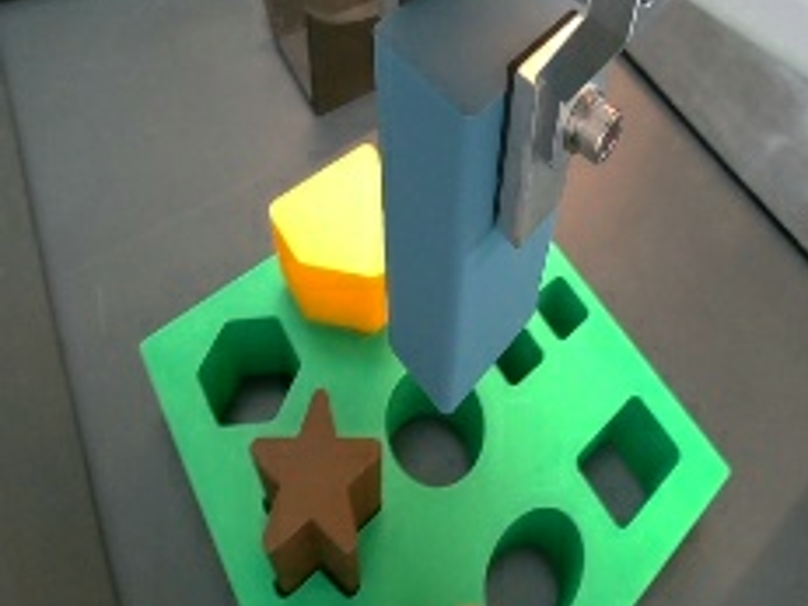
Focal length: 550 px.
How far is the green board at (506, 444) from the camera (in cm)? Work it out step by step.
Physical size: about 24.2 cm
Endpoints: (221, 559), (663, 382)
Size in the image = sqrt((663 - 221)^2 + (559 - 382)^2) = 476 px
Depth = focal length * physical size / size in the image = 550 * 24.2 / 476 = 28.0 cm
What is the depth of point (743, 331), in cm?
39.6
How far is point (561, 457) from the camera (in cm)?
28.8
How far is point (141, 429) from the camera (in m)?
0.324
